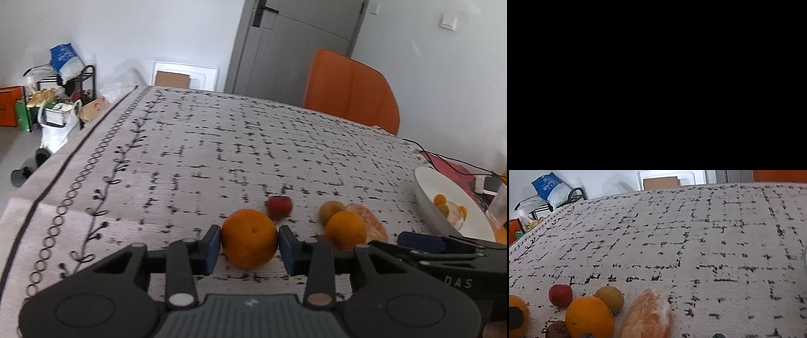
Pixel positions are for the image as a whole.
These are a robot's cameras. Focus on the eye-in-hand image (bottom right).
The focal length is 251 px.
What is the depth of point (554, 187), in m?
1.716
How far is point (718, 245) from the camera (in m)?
0.259
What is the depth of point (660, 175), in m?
1.611
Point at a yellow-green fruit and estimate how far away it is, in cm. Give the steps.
Pixel: (609, 299)
Endpoints: (601, 287), (622, 309)
Size in pixels = sqrt((622 - 601)^2 + (309 - 287)^2) = 30 px
Real size ≈ 2.5 cm
Depth = focal length * real size / size in pixels = 251 * 2.5 / 30 = 20.9 cm
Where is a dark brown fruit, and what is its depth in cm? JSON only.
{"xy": [558, 335], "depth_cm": 17.7}
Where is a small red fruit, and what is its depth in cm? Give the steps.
Pixel: (560, 295)
Endpoints: (560, 284), (560, 309)
Size in pixels = 309 - 284 = 25 px
Real size ≈ 2.4 cm
Depth = focal length * real size / size in pixels = 251 * 2.4 / 25 = 24.1 cm
